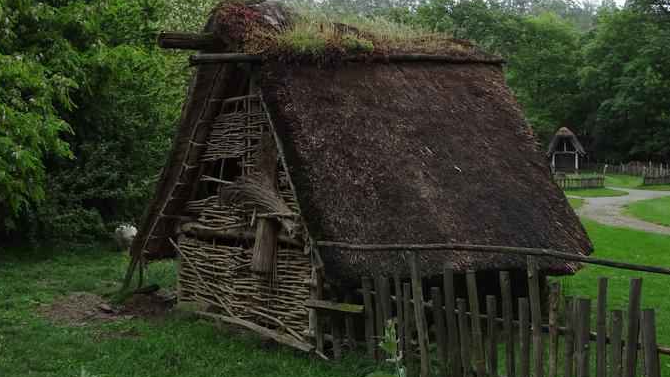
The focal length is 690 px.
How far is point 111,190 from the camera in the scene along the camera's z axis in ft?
61.0

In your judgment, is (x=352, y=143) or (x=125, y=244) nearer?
(x=352, y=143)

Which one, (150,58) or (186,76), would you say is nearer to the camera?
(150,58)

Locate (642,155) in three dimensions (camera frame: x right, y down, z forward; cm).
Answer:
(2268, -244, 5057)

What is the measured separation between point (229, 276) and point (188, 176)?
1.86 m

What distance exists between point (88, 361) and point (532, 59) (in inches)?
2019

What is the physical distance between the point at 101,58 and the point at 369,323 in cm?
1245

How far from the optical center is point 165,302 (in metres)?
11.9

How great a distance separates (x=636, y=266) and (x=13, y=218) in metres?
14.9

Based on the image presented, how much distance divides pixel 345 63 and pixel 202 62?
6.71ft

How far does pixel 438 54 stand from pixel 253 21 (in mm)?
3290

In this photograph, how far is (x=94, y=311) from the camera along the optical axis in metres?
11.4

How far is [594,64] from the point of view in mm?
54167

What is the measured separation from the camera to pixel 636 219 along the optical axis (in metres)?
24.8

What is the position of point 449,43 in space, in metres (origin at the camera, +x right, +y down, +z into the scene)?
(2.02, -2.56, 12.06)

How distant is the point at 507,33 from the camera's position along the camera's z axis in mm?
51578

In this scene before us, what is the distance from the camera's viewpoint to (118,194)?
59.9 ft

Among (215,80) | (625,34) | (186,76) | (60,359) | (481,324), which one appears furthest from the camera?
(625,34)

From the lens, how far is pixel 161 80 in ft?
68.1

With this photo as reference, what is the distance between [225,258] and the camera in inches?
408

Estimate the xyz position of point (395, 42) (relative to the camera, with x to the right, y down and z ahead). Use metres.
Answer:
(0.97, -2.34, 10.98)

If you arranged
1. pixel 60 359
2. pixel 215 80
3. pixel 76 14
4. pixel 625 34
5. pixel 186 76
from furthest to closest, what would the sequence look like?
pixel 625 34 → pixel 186 76 → pixel 76 14 → pixel 215 80 → pixel 60 359

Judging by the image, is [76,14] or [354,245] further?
[76,14]
